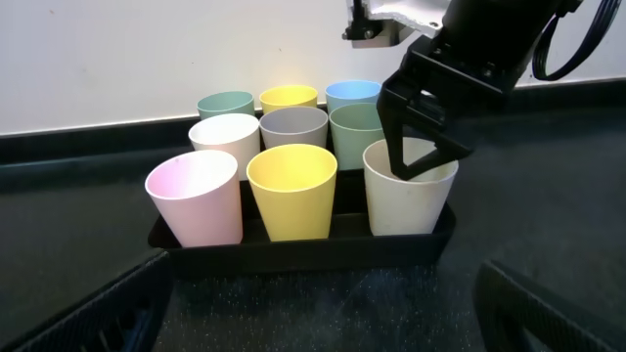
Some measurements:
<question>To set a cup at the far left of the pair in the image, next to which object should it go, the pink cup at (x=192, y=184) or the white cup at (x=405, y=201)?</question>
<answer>The pink cup.</answer>
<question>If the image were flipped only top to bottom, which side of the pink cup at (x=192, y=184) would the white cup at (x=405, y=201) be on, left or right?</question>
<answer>Right.</answer>
